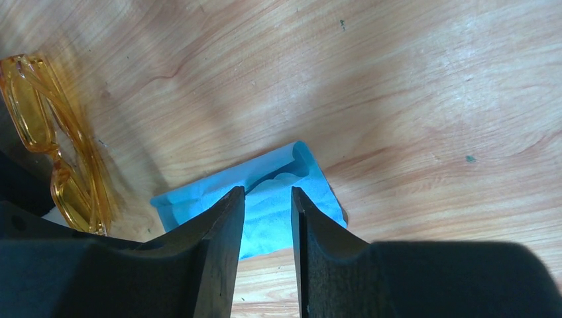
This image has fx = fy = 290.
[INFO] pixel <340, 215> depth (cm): 16.2
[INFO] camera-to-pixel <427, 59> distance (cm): 11.5
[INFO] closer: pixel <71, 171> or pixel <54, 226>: pixel <54, 226>
